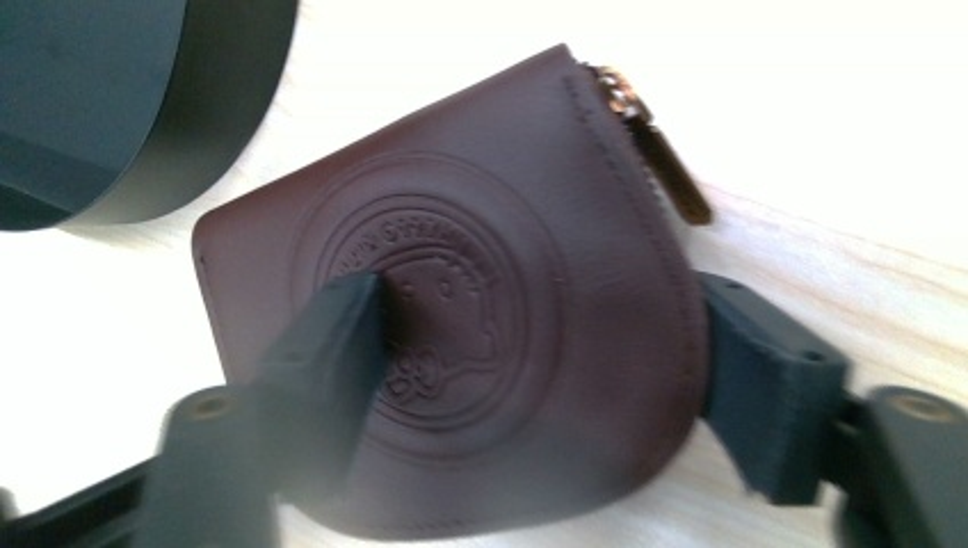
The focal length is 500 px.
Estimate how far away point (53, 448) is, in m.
0.183
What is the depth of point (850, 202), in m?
0.097
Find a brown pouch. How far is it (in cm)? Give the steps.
Position in the image: (489, 202)
Edge pixels: (371, 134), (556, 517)
Apparent span = √((556 − 371)² + (517 − 134)²) = 425 px
Actual span ≈ 8.5 cm
Depth = focal length × actual span ÷ apparent span = 500 × 8.5 ÷ 425 = 10.0 cm
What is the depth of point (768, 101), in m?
0.098
